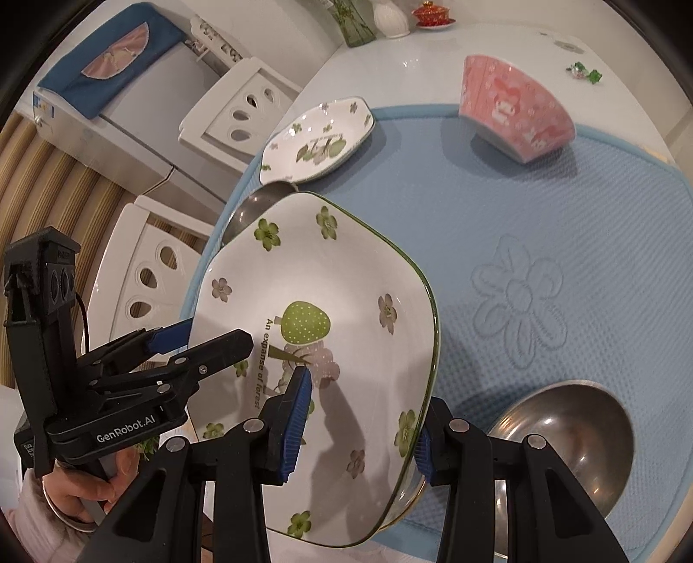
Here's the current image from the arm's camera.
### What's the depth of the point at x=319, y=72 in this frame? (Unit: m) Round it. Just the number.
0.58

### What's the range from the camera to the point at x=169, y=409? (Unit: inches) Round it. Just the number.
4

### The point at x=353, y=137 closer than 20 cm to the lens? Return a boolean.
False

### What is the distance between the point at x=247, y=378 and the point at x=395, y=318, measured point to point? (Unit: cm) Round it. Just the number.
11

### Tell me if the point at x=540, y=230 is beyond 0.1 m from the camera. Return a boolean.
True

